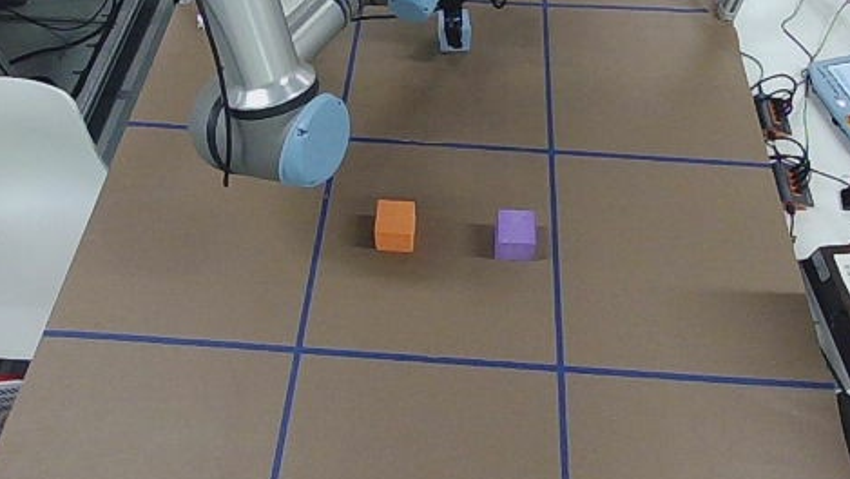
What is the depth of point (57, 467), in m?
0.92
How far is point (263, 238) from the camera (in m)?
1.13
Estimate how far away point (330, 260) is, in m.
1.11
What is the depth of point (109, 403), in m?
0.97
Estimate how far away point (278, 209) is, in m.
1.16
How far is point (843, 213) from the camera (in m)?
1.27
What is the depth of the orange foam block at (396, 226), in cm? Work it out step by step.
Physical size ≈ 8.6 cm
Edges: (396, 200), (396, 251)
Size in pixels = 251 − 200 = 51 px
Focal length ≈ 670 px
Distance = focal length × physical size / size in pixels = 670 × 8.6 / 51 = 113.0 cm
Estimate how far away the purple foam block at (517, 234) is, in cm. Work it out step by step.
Physical size ≈ 8.7 cm
Edges: (517, 207), (517, 260)
Size in pixels = 260 − 207 = 53 px
Distance = focal length × physical size / size in pixels = 670 × 8.7 / 53 = 110.0 cm
